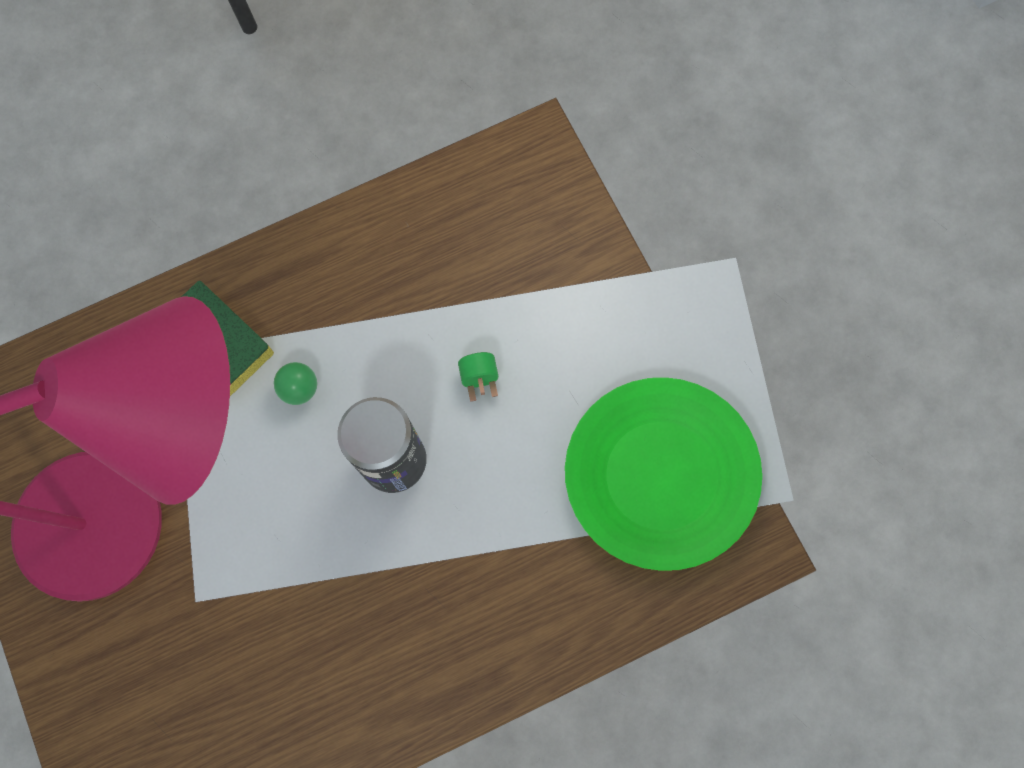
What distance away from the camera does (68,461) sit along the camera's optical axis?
109.5 centimetres

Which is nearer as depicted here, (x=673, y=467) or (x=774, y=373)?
(x=673, y=467)

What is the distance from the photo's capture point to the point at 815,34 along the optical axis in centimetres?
191.4

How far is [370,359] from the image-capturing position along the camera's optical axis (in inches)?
44.37

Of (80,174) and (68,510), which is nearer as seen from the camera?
(68,510)

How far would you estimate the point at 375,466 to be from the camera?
97.3 centimetres

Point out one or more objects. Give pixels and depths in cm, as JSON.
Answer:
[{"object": "ball", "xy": [295, 383], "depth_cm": 108.0}, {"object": "can", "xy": [382, 444], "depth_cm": 97.6}]

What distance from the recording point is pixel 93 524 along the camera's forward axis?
42.35 inches

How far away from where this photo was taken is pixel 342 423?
983mm

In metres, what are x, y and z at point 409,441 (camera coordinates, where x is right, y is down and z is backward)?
(-0.091, 0.051, -0.979)

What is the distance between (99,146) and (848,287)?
1.29 m

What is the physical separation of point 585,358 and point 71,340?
20.99 inches

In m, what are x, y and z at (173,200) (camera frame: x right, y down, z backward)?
(-0.576, -0.312, -1.884)

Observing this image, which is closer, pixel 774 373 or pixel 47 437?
pixel 47 437

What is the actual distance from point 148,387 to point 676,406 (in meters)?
0.55

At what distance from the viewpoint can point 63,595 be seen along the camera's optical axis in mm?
1059

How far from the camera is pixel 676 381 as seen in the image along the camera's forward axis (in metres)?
1.08

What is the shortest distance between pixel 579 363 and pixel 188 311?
1.543 feet
